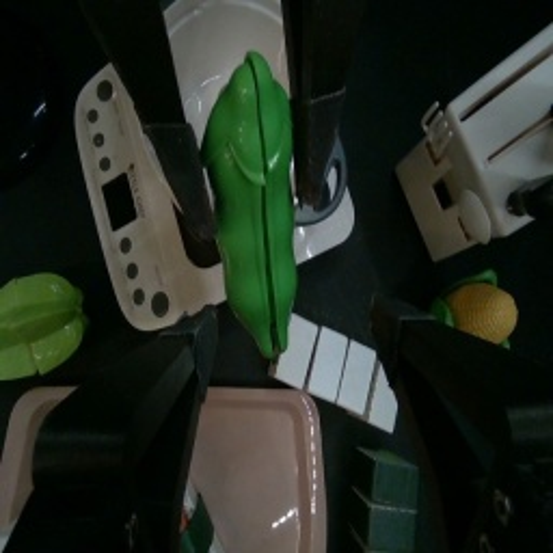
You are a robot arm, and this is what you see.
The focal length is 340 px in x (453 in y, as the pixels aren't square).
Question: Who is nearer to the camera, the spot at pixel (396, 59) or the spot at pixel (104, 288)? Return JSON.
Answer: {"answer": "spot at pixel (104, 288)"}

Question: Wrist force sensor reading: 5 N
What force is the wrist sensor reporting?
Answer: 5 N

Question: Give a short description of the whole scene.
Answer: A green toy shaped like a pea pod is in the middle of the view, with dark gripper parts around it on a black surface. Nearby are a pale device with round buttons and a dark display, a pinkish tray, a row of white blocks and some dark green blocks. A green ridged fruit-like object is on the left, and a yellow and green object and a cream-coloured appliance are on the right.

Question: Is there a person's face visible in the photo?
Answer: No, there isn't.

Question: What depth would a depth sensor at the camera report for the point located at (119, 195)? In cm, please. No need to be exact. Return JSON.
Answer: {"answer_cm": 25}

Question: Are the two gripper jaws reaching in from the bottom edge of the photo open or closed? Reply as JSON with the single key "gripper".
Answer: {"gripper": "open"}

